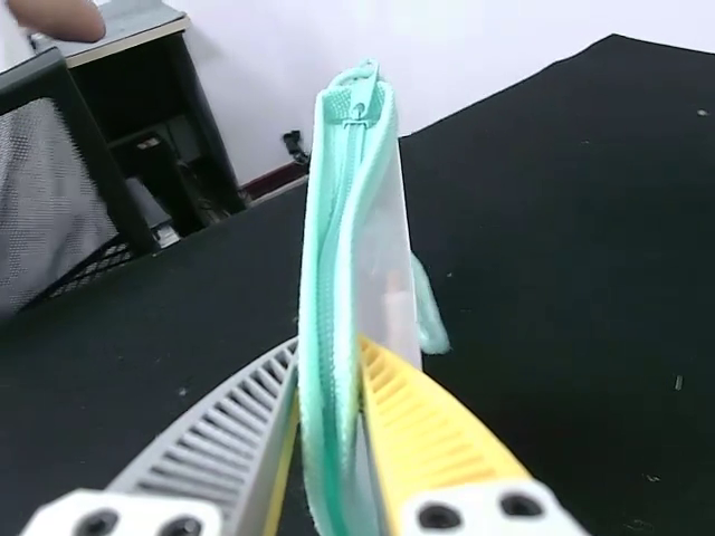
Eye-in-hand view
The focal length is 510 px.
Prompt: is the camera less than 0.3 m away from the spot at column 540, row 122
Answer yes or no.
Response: No.

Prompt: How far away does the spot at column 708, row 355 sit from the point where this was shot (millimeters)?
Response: It's about 315 mm away.

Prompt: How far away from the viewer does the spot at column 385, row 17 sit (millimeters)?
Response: Its depth is about 1154 mm.

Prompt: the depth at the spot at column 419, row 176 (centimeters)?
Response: 52.5 cm or so.

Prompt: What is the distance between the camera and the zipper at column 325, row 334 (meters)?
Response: About 0.125 m from the camera.

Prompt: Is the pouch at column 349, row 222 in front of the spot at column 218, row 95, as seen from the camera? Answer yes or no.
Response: Yes.

